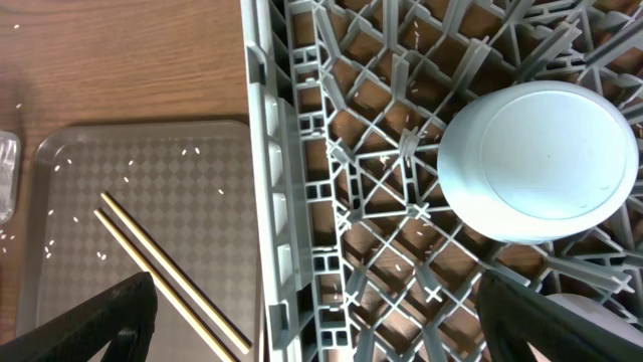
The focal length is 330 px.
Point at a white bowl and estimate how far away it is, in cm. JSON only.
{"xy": [539, 152], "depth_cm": 19.9}
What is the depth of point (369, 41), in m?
0.32
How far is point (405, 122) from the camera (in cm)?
30.5
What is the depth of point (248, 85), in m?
0.24
